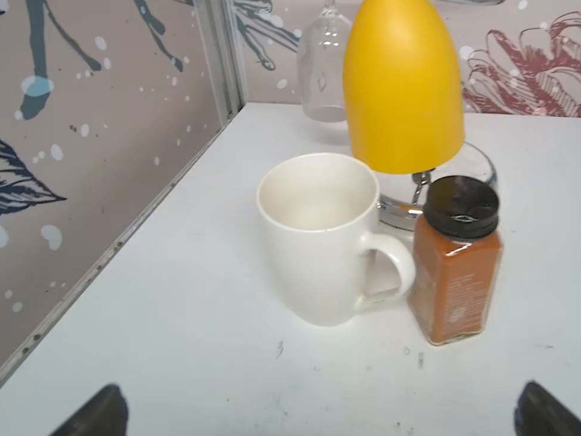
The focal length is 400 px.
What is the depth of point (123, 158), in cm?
47.2
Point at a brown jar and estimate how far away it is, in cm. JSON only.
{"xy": [456, 231], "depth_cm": 23.0}
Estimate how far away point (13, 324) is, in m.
0.359
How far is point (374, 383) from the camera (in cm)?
26.4
